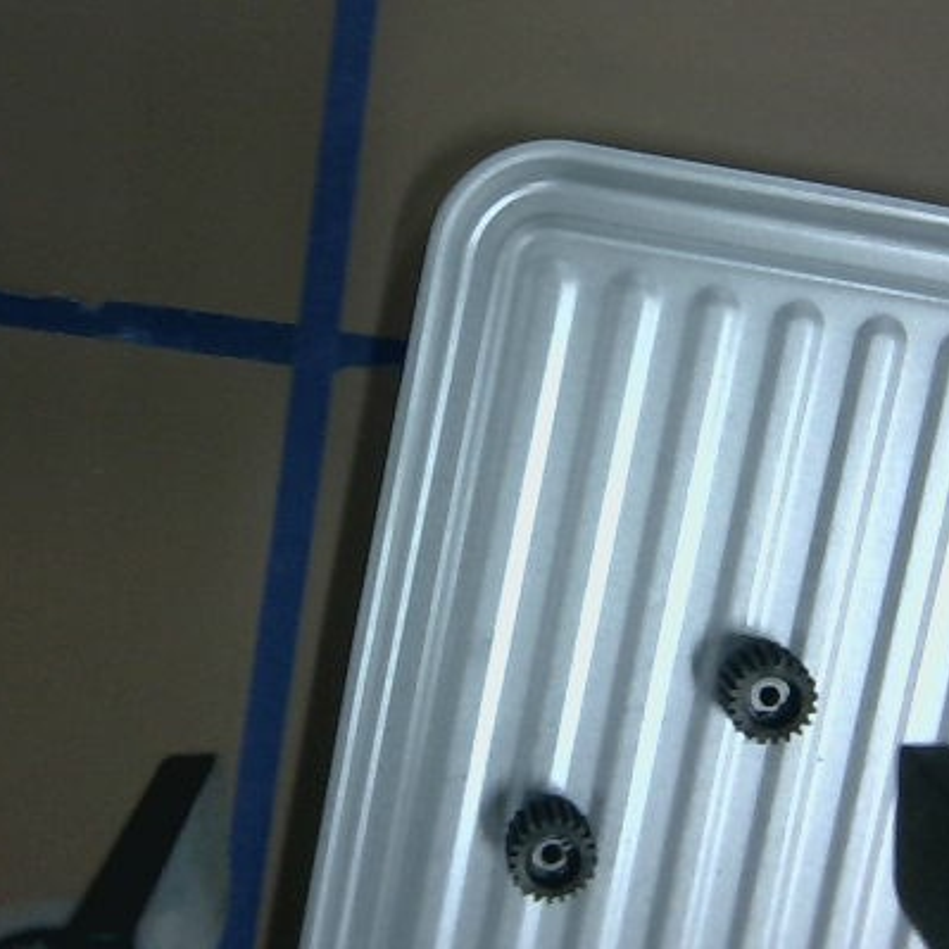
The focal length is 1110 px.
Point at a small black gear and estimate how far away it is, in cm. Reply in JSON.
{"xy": [552, 852], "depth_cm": 26.7}
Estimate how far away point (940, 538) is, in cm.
27.2
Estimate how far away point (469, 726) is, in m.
0.273
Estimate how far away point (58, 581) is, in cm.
27.2
